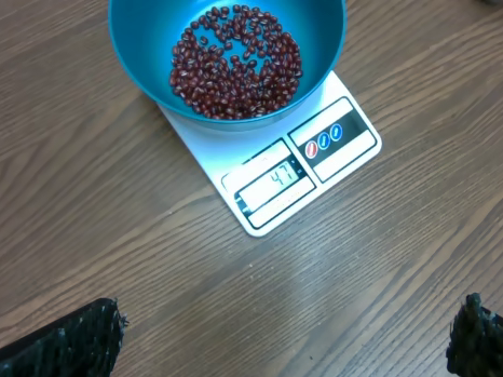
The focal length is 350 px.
- depth of the display @ column 269, row 185
Use inches. Digits only.
= 12.3
- Would the tool's pointing direction hit within 1 in of the display @ column 269, row 185? Return a boolean.
= false
